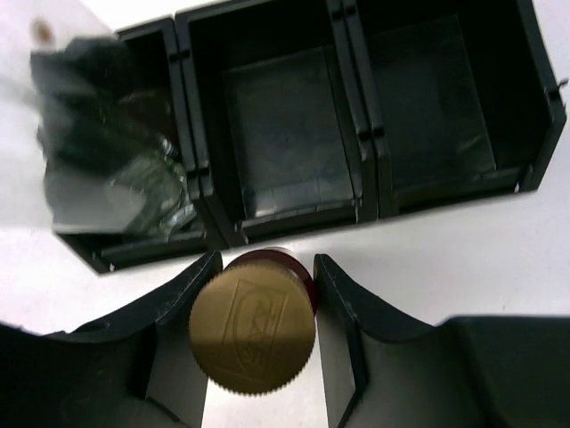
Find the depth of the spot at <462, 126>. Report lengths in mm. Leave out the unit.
297
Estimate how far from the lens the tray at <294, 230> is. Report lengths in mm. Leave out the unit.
280
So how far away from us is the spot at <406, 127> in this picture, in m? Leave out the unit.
0.303
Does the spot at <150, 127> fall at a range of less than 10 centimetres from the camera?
no
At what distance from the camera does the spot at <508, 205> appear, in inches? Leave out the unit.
11.4
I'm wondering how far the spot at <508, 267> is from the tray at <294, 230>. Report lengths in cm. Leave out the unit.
18.0
